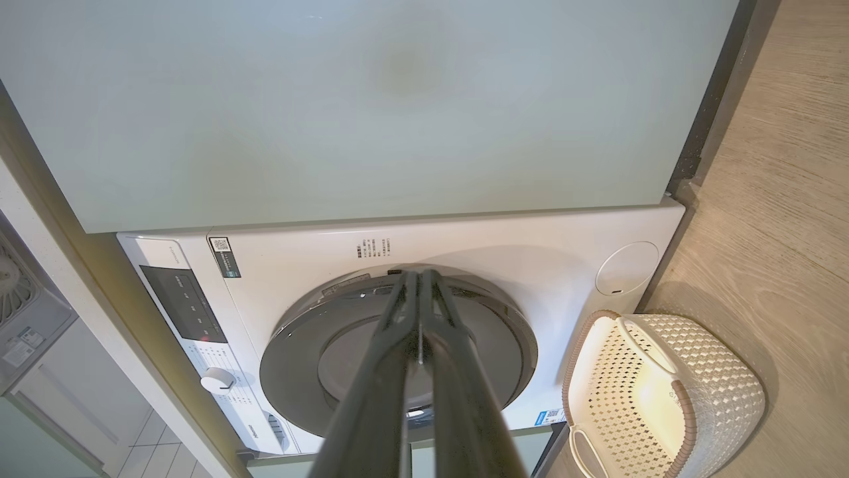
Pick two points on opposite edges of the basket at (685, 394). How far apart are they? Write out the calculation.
Actual size: about 31.7 cm
Edge pixels: (563, 394), (763, 394)
Apparent size = 763 - 563 = 200 px
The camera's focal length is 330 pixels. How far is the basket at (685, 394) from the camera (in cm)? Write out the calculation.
Depth = focal length * actual size / apparent size = 330 * 31.7 / 200 = 52.3 cm
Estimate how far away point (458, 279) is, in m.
0.479
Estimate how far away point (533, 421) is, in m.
0.786
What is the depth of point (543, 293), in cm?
54.5
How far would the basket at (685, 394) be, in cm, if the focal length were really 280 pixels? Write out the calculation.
Depth = focal length * actual size / apparent size = 280 * 31.7 / 200 = 44.4 cm
